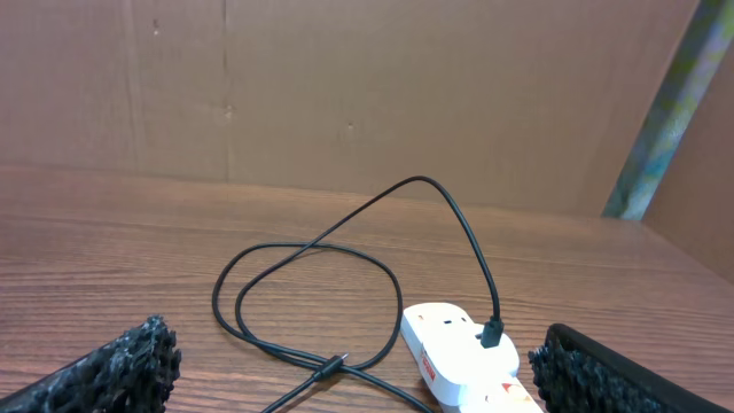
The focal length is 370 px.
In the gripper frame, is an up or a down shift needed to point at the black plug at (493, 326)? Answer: down
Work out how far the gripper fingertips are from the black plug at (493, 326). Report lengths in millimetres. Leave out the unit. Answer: 202
